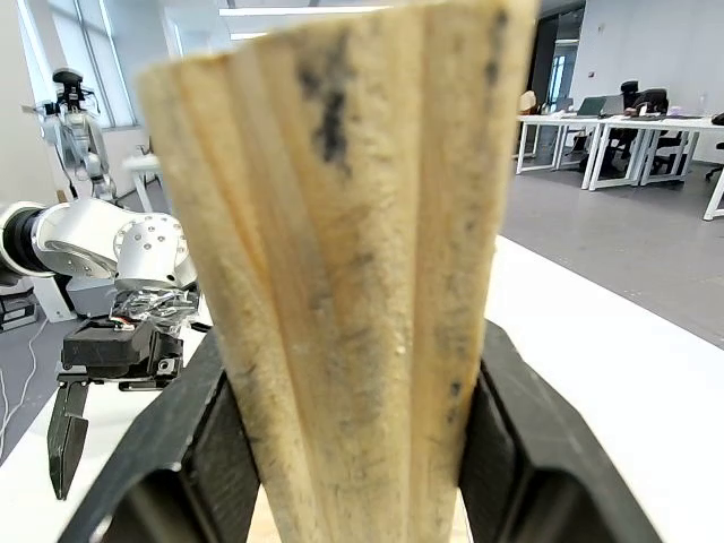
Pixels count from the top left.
Q: Tell me how far it is between point (207, 282) and the leg at (362, 284). Reply in plain English.
A: That's roughly 0.025 m.
Q: Which has more distance from the camera: point (157, 281) or the leg at (362, 284)? Reply in plain English.
A: The farther one is point (157, 281).
Q: Between point (471, 491) and point (687, 347), how far is it? Reply in plain English.
A: Roughly 0.425 m.
